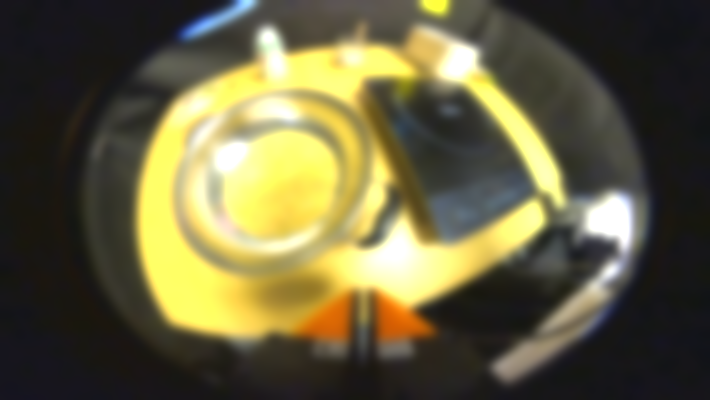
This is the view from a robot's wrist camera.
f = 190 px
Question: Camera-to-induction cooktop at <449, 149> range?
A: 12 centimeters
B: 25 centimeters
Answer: B

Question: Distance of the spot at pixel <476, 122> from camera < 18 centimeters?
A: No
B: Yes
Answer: A

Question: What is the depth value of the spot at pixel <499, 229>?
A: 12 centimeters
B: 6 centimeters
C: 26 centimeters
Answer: C

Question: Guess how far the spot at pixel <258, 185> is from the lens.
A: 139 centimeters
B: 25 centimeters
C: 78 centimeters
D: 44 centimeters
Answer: B

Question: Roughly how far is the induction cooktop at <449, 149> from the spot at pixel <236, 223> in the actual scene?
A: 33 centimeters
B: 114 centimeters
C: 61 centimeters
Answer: A

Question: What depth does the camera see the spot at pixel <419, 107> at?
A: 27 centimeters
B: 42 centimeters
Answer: A

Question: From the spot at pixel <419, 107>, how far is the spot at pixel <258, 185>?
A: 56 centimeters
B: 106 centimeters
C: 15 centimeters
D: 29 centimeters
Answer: D

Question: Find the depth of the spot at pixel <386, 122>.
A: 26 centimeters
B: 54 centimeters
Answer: A

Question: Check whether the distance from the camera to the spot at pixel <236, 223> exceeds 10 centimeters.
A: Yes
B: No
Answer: A

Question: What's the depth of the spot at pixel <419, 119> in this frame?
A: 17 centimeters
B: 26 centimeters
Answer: B

